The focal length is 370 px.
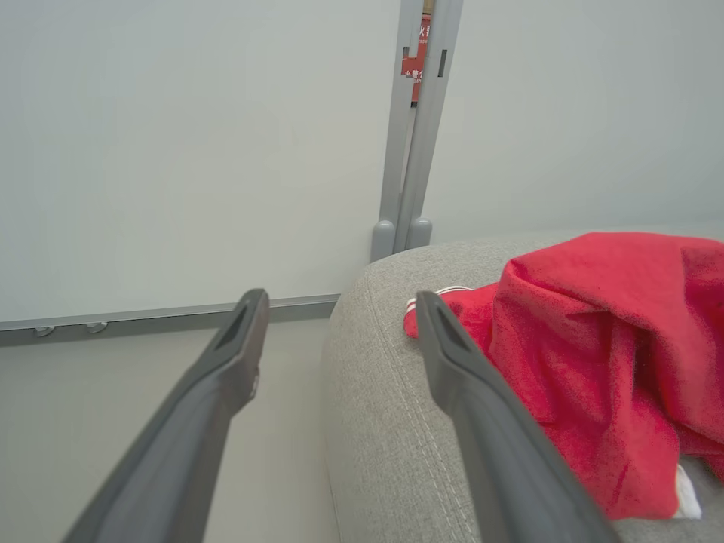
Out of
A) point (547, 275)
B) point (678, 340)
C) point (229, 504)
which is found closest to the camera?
point (678, 340)

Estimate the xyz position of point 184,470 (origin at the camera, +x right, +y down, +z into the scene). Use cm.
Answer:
(-3.0, 3.4, 5.9)

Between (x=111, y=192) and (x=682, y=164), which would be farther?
(x=682, y=164)

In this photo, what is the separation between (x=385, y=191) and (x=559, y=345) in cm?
47.4

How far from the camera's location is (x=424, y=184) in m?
0.636

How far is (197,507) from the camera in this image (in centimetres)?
6.1

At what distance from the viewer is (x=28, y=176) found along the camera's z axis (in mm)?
472

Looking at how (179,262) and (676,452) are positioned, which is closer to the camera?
(676,452)

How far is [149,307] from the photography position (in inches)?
25.41

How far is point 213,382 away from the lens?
75mm

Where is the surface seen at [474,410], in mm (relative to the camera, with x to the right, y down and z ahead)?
(22, 27, 75)

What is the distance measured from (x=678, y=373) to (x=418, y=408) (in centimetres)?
13.9

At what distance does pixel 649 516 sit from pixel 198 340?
700mm

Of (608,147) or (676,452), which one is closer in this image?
(676,452)

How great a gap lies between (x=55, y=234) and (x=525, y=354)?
2.161 feet

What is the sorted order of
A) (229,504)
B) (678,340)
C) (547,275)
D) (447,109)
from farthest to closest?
(447,109) > (229,504) > (547,275) > (678,340)

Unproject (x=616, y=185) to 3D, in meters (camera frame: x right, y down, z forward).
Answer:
(0.471, -0.161, 0.721)

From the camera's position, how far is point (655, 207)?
774 mm

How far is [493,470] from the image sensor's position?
65mm

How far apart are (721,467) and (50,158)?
0.713 m

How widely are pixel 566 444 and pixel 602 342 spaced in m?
0.054

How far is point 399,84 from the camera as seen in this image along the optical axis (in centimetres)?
53.6

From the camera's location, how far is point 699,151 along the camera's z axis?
28.14 inches
